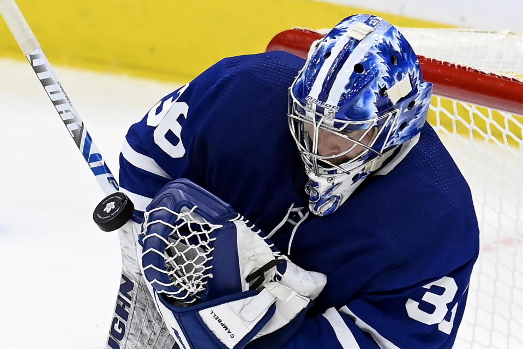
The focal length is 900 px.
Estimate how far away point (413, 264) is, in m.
1.509
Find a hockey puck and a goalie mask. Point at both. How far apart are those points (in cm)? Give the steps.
Hockey puck: at (113, 211), depth ≈ 155.9 cm
Goalie mask: at (355, 106), depth ≈ 142.0 cm
Gap in the image plane ≈ 44.0 cm
Depth gap = 155.9 − 142.0 = 13.9 cm
Total distance = √(gap in the image plane² + depth gap²) = √(44.0² + 13.9²) = 46.1 cm
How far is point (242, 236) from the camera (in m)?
1.517
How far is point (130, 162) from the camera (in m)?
1.711
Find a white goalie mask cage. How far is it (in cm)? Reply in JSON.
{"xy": [343, 131], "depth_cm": 144.4}
